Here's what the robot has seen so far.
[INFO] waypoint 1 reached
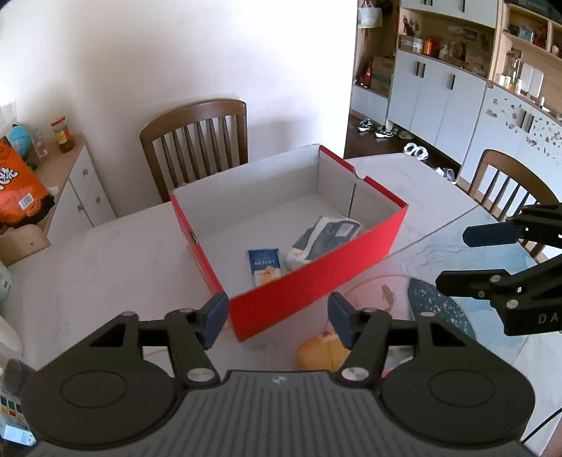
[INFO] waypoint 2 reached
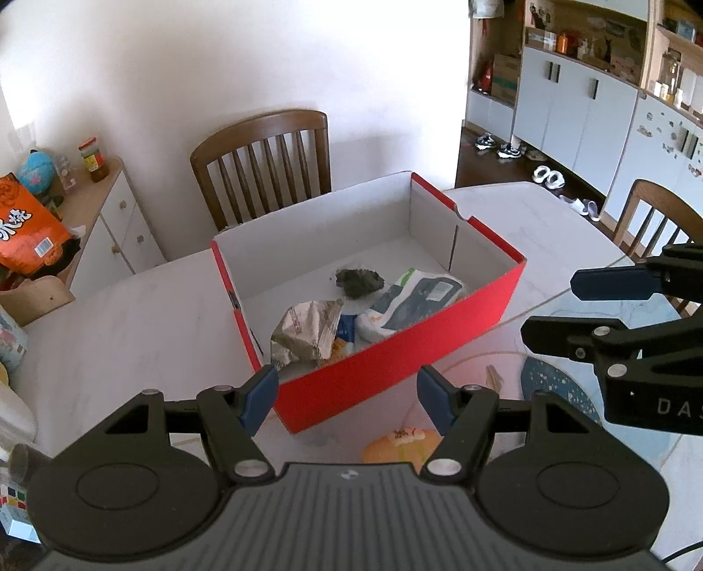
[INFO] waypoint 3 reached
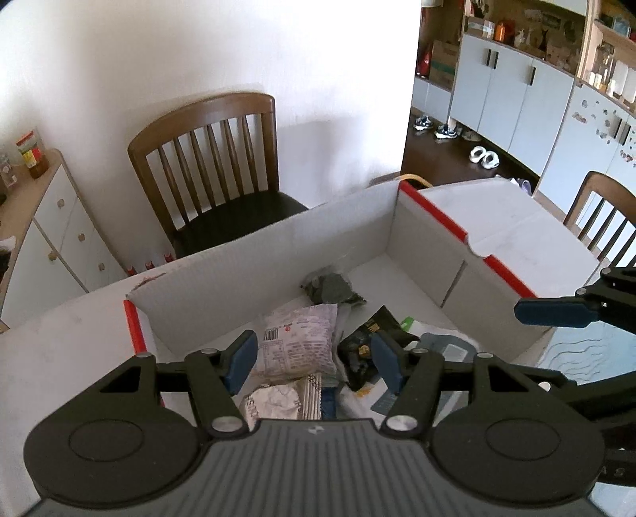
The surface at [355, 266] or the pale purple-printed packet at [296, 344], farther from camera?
surface at [355, 266]
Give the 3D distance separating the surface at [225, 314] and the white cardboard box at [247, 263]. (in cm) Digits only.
6.2
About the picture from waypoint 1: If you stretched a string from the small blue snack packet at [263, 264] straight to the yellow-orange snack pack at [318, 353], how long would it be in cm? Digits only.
16.4
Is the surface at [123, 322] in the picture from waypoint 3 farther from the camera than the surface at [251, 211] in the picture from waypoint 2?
No
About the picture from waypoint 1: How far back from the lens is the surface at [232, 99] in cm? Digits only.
97.1
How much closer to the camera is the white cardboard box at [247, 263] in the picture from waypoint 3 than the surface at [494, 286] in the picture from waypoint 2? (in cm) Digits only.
4.2
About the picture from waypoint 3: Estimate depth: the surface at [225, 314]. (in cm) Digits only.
27.4
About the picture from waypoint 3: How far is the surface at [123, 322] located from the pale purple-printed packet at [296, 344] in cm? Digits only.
22.5
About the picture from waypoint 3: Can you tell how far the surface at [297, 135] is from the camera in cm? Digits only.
98.8
